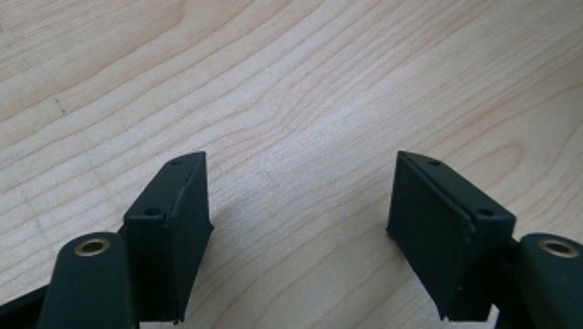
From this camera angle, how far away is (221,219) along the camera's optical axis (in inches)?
4.23

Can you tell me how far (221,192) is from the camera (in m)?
0.11

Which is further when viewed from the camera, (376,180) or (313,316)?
(376,180)

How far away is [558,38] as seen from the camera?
149 millimetres

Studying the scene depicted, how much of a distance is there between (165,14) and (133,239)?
0.12 meters

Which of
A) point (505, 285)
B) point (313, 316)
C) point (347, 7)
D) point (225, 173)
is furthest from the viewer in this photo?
point (347, 7)

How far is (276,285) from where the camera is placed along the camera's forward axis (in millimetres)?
98

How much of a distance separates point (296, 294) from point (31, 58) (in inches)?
5.26

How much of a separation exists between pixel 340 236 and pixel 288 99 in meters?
0.05

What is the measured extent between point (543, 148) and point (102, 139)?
5.67 inches

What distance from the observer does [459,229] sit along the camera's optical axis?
70mm

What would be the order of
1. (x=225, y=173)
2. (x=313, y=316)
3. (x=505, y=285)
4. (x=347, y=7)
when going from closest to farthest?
(x=505, y=285)
(x=313, y=316)
(x=225, y=173)
(x=347, y=7)

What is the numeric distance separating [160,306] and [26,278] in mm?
54

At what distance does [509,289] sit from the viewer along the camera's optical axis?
0.07m

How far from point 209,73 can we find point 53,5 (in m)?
0.08

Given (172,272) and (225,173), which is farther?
(225,173)

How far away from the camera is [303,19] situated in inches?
5.97

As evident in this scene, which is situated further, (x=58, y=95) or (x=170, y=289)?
(x=58, y=95)

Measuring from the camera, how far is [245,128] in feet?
0.41

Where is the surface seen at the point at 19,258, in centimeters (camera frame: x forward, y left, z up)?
(10.0, 7.7, -2.7)

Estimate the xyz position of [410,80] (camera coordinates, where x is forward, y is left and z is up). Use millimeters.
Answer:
(136, -43, 30)

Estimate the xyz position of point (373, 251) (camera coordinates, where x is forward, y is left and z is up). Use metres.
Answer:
(0.104, -0.023, -0.025)

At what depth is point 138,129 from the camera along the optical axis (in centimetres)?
12.3
